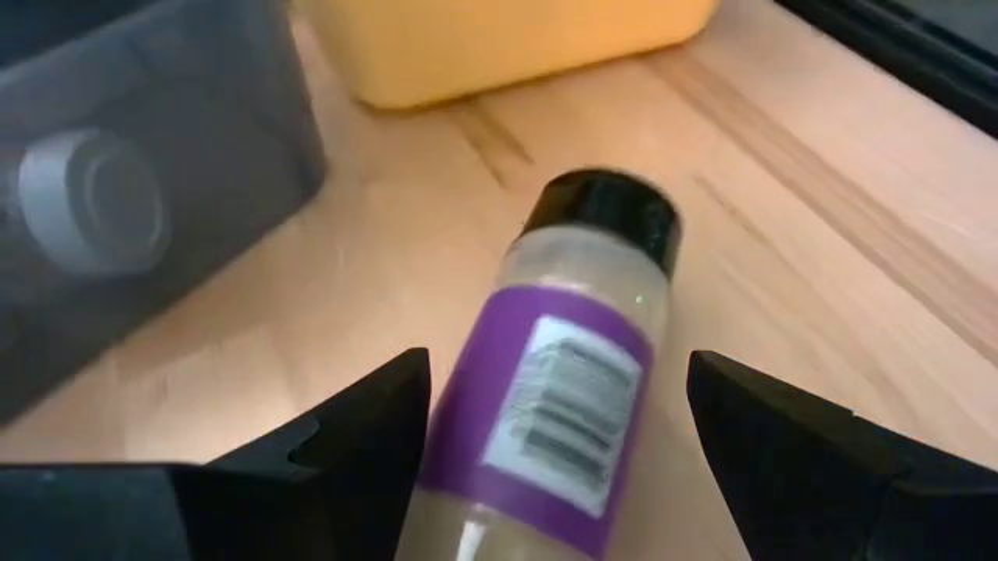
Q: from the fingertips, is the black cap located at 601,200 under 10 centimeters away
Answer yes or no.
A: Yes.
